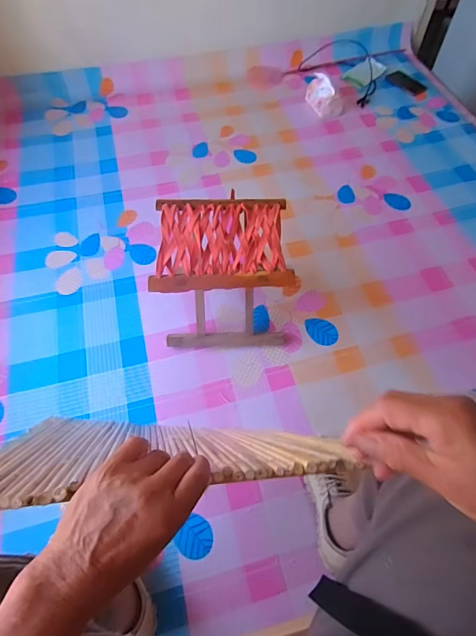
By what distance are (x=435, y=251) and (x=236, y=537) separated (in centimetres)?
87.3

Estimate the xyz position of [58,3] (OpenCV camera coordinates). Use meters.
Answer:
(-0.560, -0.982, 1.197)

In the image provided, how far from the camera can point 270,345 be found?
0.91 m

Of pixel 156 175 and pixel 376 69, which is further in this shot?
pixel 376 69

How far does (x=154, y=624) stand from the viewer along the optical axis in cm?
65.4

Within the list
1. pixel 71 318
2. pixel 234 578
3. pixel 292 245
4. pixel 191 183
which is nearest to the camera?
pixel 234 578

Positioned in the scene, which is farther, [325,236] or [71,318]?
[325,236]

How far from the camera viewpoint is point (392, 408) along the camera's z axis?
0.24 metres

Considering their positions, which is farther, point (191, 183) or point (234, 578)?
point (191, 183)

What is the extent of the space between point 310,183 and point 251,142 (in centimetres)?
28.0

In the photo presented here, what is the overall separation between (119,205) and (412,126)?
102.0cm

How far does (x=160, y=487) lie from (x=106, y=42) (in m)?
1.52

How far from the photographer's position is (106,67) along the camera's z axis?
52.84 inches

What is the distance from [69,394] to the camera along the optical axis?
852 millimetres

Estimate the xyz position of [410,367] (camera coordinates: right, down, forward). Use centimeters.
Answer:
(39.2, 11.3, 87.1)

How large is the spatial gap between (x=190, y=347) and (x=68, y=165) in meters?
0.77

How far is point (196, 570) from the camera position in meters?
0.69

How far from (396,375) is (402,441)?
68.9cm

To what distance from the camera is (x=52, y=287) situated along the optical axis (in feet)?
3.32

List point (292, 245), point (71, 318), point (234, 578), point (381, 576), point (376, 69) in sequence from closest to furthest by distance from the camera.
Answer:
point (381, 576) → point (234, 578) → point (71, 318) → point (292, 245) → point (376, 69)

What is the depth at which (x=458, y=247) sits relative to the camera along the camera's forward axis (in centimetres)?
103.8

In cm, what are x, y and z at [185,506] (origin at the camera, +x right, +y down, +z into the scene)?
(-3.8, 13.8, 28.1)

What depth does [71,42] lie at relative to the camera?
1265 millimetres
